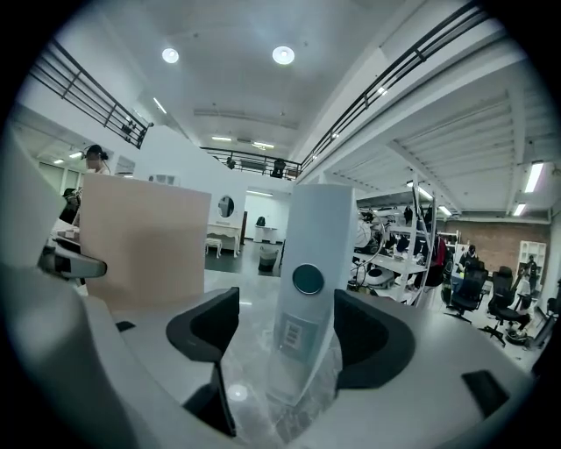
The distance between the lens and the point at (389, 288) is 129.3 cm.
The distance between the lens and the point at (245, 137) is 671.9 cm.
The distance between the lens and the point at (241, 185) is 343.2 cm.
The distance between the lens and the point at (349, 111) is 215.9 cm.
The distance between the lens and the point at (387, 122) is 112.2 cm.
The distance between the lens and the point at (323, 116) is 365.3 cm.
